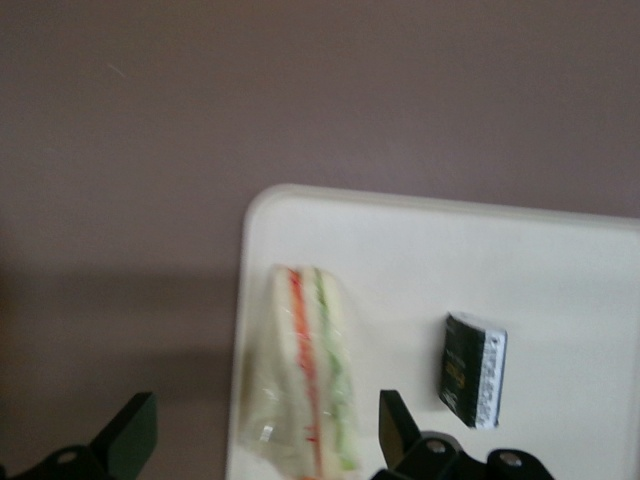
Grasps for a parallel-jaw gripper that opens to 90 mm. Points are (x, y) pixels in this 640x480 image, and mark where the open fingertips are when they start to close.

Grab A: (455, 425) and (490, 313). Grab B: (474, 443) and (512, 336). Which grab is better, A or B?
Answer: A

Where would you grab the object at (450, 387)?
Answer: [[451, 424], [484, 312]]

